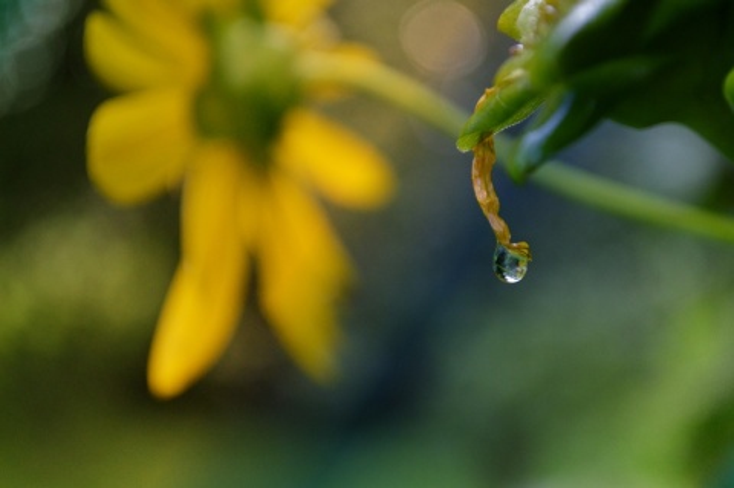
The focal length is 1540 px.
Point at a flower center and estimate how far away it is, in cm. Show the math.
Location: (248, 83)
Edge pixels: (248, 155), (251, 17)
Span in the image = √((251 − 248)² + (155 − 17)²) = 138 px
Physical span ≈ 1.8 cm
Depth = focal length × physical span ÷ span in the image = 1540 × 1.8 ÷ 138 = 20.1 cm
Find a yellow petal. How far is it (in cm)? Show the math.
Location: (201, 279)
Edge pixels: (179, 392), (225, 150)
Span in the image = √((225 − 179)² + (392 − 150)²) = 246 px
Physical span ≈ 3.3 cm
Depth = focal length × physical span ÷ span in the image = 1540 × 3.3 ÷ 246 = 20.7 cm
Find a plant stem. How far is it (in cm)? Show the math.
Location: (384, 87)
Edge pixels: (302, 57), (465, 120)
Span in the image = √((465 − 302)² + (120 − 57)²) = 175 px
Physical span ≈ 2.3 cm
Depth = focal length × physical span ÷ span in the image = 1540 × 2.3 ÷ 175 = 20.2 cm
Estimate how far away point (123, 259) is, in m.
0.267
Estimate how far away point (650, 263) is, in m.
0.248
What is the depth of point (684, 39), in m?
0.123
